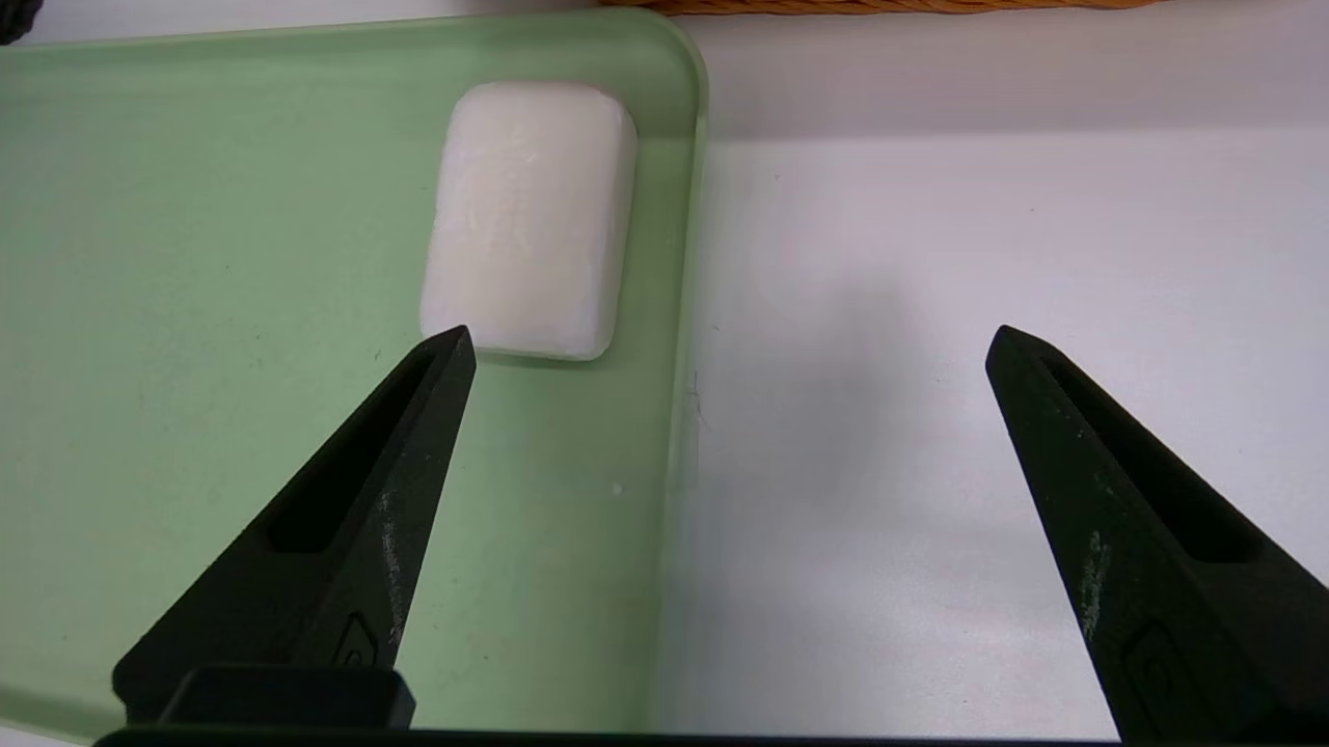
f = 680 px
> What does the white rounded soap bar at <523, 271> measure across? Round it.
It measures about 6 cm.
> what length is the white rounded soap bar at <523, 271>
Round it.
Around 9 cm, longest side.
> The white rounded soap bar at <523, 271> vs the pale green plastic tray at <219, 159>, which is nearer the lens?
Looks like the white rounded soap bar.
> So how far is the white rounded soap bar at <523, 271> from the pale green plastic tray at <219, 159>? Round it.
Roughly 17 cm in a straight line.
